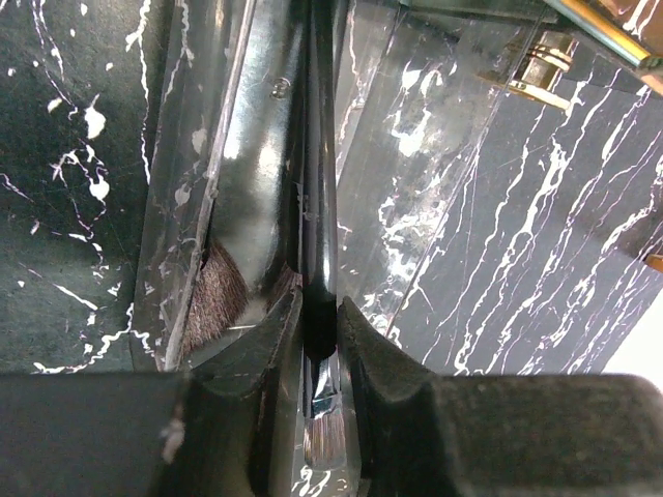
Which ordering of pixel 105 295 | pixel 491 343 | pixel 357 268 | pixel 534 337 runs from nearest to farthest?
pixel 105 295 < pixel 357 268 < pixel 491 343 < pixel 534 337

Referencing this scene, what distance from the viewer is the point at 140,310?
0.166 m

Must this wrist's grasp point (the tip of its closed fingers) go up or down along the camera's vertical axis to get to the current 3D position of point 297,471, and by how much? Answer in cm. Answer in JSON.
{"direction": "down", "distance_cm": 14.5}

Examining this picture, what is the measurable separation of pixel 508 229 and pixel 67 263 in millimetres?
251

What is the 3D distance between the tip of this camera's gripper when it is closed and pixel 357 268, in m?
0.073

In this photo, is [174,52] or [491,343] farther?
[491,343]

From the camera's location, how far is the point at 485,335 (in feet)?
1.112

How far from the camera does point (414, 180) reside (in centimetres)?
20.6

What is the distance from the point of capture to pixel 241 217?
0.168 m

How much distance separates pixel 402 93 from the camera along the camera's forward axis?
0.575 feet

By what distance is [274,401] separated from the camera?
0.073m

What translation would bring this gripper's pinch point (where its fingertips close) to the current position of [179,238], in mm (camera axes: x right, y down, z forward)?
(-55, -24, 9)

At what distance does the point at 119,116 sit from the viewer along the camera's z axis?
12.7 cm

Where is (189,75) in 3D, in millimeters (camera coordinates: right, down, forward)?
(-44, -57, 131)

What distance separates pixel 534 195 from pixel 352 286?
0.142 m

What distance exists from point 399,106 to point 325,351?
11.0cm

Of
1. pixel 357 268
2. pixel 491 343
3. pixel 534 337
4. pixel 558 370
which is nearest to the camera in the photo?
pixel 357 268

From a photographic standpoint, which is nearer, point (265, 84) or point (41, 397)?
point (41, 397)

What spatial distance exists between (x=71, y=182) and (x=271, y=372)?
0.100 meters

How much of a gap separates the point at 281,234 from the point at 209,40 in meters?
0.082

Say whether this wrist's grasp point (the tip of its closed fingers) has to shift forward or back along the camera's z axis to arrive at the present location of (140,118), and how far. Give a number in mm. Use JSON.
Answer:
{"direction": "back", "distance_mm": 19}

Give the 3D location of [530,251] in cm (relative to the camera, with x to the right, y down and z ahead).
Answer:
(15.5, 0.0, 30.2)

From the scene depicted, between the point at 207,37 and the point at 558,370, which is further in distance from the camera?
the point at 558,370

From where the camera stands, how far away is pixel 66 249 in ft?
0.459

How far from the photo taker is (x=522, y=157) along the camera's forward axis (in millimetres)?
240

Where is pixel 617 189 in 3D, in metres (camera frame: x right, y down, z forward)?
(0.236, -0.049, 0.323)

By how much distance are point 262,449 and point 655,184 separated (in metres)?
0.427
